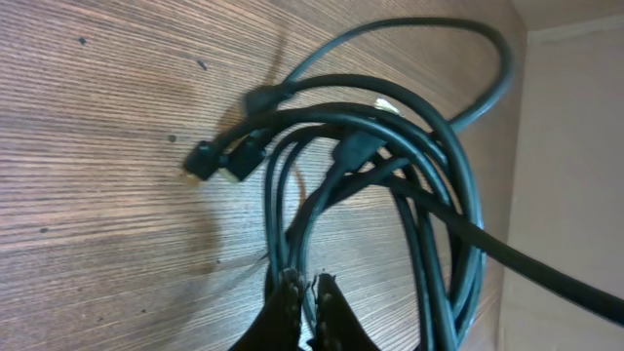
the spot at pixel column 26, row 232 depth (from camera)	14 centimeters
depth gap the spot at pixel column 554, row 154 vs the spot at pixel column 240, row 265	47 centimeters
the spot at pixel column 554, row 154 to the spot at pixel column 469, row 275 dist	76 centimeters
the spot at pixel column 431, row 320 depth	11 centimeters
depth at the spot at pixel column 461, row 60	47 centimeters
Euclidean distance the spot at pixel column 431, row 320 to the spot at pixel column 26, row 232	17 centimeters
